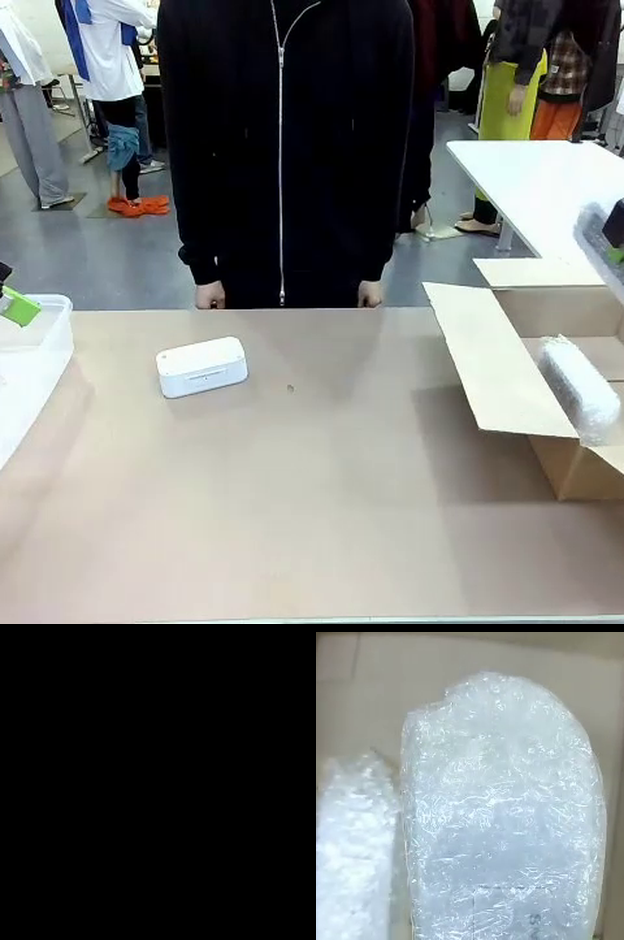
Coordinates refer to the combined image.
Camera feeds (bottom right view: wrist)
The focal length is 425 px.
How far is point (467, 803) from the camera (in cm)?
10.2
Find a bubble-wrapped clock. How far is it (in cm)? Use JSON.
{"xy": [501, 837], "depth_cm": 10.3}
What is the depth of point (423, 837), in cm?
10.4
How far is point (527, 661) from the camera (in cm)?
30.2
